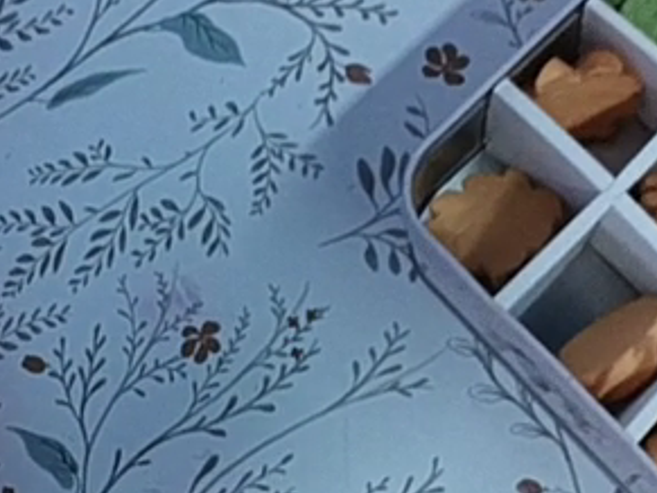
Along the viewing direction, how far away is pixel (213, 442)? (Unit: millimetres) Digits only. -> 244
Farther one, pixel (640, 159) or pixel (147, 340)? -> pixel (147, 340)
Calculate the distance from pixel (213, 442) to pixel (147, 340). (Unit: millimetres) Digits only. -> 42
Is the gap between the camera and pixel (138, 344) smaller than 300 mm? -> yes
